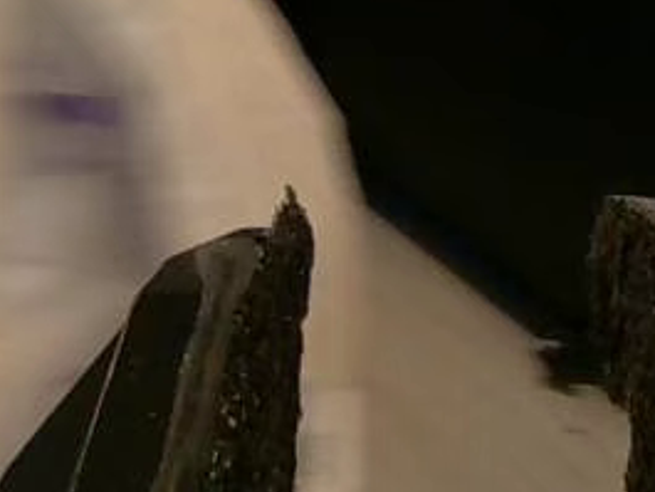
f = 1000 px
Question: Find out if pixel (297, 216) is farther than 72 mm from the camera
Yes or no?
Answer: yes

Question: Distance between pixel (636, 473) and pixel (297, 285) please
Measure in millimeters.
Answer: approx 36 mm

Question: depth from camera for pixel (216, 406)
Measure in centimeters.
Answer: Somewhere near 7 cm.

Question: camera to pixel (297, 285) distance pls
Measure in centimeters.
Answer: 10 cm.

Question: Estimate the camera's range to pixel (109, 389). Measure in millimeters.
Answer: 76 mm, roughly.

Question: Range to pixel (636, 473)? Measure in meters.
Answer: Looks like 0.09 m.

